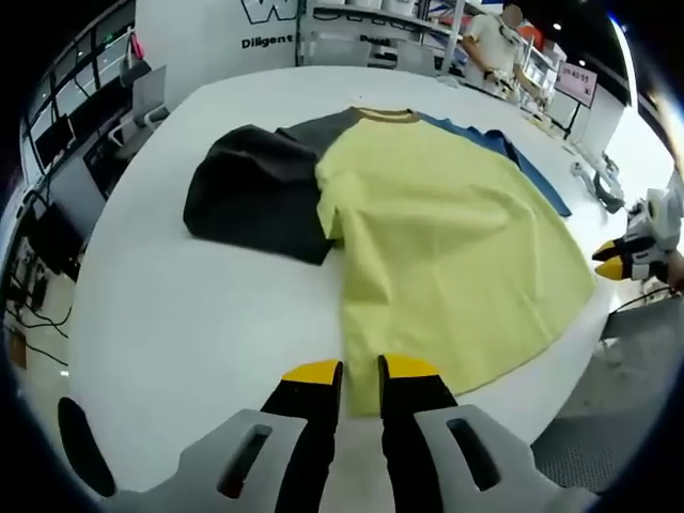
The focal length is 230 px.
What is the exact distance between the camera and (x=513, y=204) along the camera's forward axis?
0.231 m

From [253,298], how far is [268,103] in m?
0.418

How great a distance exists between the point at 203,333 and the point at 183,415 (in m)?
0.061

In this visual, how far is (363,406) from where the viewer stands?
10.7cm

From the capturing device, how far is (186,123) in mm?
327

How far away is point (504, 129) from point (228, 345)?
2.517 ft

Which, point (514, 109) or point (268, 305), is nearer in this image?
point (268, 305)

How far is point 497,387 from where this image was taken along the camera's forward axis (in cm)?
11.4

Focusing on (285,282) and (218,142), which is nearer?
(285,282)

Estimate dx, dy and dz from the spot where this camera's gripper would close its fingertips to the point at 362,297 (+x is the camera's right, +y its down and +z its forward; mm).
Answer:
(12, -24, 19)

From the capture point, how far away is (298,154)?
22.7 centimetres

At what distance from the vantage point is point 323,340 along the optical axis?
0.130m

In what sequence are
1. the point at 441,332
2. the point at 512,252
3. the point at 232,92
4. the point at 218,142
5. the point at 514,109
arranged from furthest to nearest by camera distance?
the point at 514,109, the point at 232,92, the point at 218,142, the point at 512,252, the point at 441,332

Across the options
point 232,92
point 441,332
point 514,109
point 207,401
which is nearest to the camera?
point 207,401

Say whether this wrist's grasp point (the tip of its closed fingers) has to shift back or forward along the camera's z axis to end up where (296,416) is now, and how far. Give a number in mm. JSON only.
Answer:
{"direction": "back", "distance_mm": 65}

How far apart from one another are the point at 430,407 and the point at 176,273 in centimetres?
18.9

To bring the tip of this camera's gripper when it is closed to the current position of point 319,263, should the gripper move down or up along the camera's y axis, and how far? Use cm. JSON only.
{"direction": "up", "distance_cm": 4.5}

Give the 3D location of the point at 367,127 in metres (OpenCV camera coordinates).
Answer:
(0.029, -0.188, 0.293)

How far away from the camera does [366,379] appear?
11.6cm

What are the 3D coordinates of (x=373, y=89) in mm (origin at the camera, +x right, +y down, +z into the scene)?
(68, -436, 472)

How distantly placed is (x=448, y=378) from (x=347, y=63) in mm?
2048

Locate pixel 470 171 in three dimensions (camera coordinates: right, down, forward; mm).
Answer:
(167, -115, 259)

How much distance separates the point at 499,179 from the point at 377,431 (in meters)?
0.337

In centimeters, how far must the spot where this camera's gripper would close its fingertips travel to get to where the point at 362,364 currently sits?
1.7

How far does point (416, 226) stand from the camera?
0.164m

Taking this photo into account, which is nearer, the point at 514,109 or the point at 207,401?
the point at 207,401

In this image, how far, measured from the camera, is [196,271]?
147 millimetres
